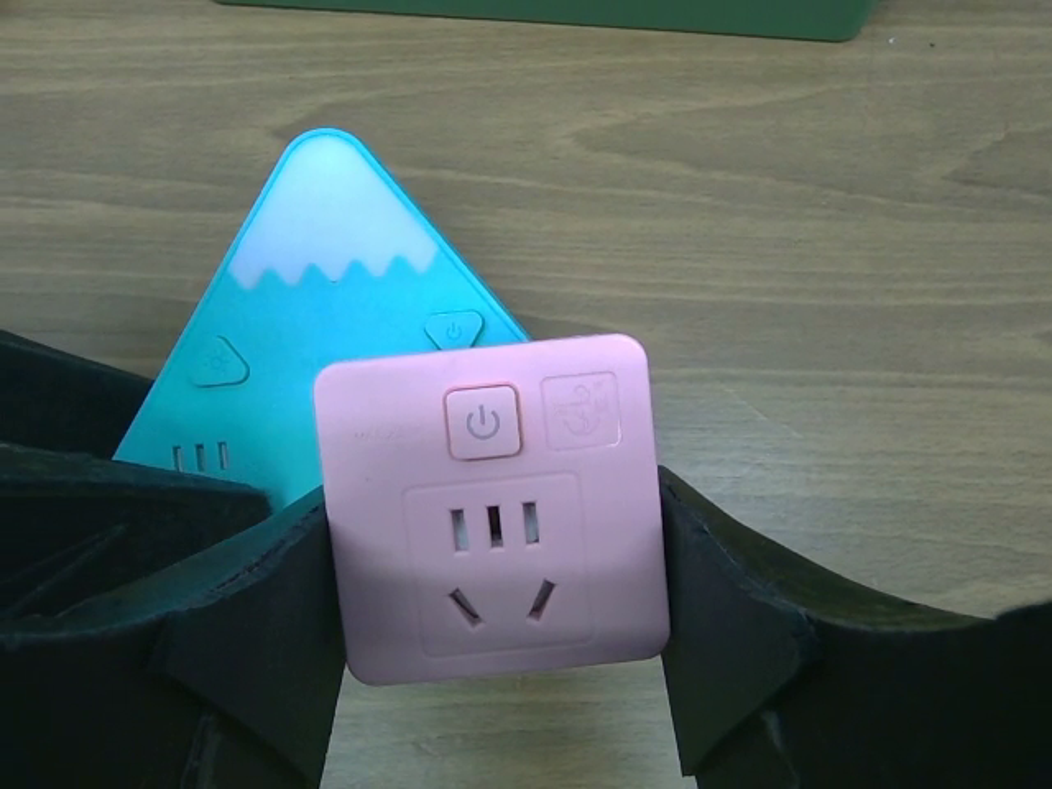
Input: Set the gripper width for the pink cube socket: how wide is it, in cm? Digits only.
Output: 5.8
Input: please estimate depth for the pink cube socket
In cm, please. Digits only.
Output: 11.2
